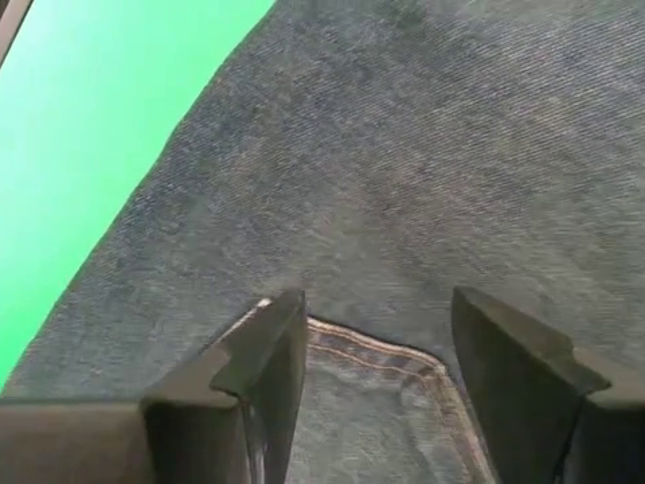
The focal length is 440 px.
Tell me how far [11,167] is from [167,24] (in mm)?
83

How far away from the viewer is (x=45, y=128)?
174 millimetres

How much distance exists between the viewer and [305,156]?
160 mm

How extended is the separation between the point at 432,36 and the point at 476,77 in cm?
2.0

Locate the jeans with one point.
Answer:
(371, 352)

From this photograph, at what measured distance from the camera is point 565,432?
6.2 centimetres

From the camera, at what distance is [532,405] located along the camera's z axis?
70 millimetres

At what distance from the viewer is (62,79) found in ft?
0.56

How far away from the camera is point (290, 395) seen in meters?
0.08

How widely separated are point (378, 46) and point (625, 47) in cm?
7.6

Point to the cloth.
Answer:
(378,391)

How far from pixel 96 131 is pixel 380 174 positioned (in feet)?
0.37

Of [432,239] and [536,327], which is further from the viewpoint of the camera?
[432,239]

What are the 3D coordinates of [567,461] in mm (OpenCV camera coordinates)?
(36, 32, 62)

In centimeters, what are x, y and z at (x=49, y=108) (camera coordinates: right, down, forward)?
(-10.6, -5.2, 17.3)

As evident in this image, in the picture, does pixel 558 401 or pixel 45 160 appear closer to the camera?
pixel 558 401

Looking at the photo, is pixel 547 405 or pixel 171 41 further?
pixel 171 41

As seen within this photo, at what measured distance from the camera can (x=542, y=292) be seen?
0.14 meters

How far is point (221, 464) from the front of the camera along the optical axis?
4.9 centimetres
